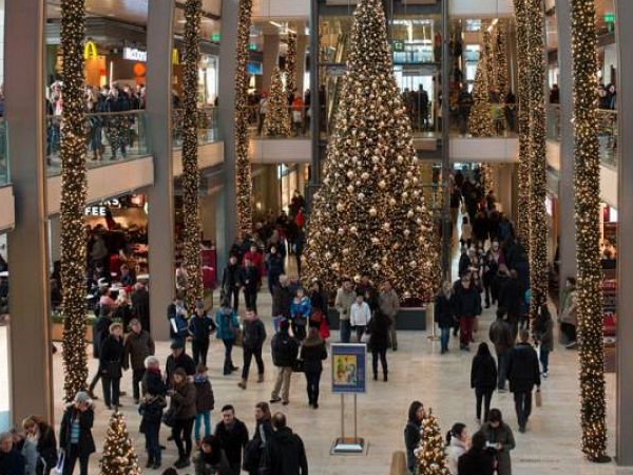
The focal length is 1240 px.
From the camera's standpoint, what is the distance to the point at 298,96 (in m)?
39.6

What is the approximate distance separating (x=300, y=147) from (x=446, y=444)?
2263cm

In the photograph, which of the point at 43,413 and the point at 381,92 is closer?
the point at 43,413

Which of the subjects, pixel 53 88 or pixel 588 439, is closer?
pixel 588 439

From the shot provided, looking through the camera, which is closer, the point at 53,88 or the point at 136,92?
the point at 53,88

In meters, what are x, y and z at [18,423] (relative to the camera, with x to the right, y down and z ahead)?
(-4.04, 2.52, 17.07)

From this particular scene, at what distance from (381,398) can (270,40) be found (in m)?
30.6

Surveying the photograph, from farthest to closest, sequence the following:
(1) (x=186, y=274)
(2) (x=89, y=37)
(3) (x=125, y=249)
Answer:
1. (2) (x=89, y=37)
2. (3) (x=125, y=249)
3. (1) (x=186, y=274)

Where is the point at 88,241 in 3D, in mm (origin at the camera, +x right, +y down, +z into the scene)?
(-5614, 90, 30860)

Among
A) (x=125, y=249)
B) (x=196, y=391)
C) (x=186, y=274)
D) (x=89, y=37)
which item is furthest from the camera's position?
(x=89, y=37)

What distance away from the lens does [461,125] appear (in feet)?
118

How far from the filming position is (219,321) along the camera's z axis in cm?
2142

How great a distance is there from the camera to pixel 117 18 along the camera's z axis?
126 feet

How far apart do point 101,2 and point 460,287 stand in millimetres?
14599

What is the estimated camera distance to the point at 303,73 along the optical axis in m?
47.4

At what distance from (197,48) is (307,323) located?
6880 millimetres

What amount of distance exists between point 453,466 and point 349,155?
1343cm

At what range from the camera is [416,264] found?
26255 mm

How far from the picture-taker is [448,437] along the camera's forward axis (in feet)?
45.7

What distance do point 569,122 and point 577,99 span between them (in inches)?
375

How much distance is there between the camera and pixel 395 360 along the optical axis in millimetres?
23231

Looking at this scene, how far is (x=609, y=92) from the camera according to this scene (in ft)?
92.4

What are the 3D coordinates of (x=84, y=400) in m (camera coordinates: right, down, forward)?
(-2.74, 1.93, 14.87)
